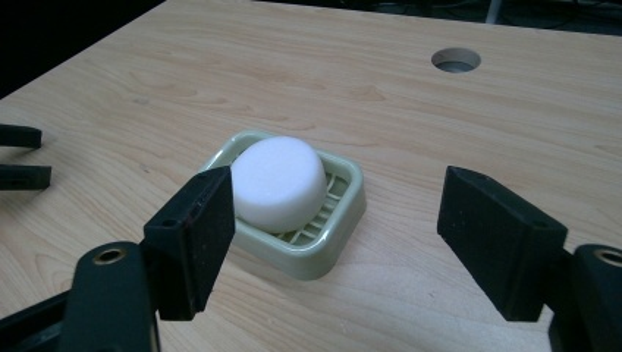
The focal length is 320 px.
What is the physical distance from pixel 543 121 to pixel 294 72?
0.837 feet

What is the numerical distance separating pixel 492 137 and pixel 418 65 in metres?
0.125

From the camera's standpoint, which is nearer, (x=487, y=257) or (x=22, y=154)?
(x=487, y=257)

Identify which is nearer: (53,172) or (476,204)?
(476,204)

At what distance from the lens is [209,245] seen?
0.081 m

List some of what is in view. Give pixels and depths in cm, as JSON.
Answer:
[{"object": "soap bar", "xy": [279, 182], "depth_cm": 20.3}]

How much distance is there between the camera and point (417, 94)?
1.038 feet

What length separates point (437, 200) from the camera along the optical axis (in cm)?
23.7

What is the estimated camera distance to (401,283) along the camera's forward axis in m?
0.202

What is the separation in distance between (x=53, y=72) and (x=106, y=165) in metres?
0.289

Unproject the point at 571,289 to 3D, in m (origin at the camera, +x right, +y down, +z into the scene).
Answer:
(0.054, 0.023, 0.065)

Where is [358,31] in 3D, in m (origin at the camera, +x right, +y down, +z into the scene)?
(0.064, -0.191, 0.416)

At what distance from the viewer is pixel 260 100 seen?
0.352 metres

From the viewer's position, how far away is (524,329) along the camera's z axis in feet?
0.578

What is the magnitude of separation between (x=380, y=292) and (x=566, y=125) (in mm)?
215

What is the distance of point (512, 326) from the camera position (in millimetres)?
178

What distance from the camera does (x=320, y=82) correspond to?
14.02 inches

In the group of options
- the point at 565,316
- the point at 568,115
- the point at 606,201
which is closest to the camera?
the point at 565,316
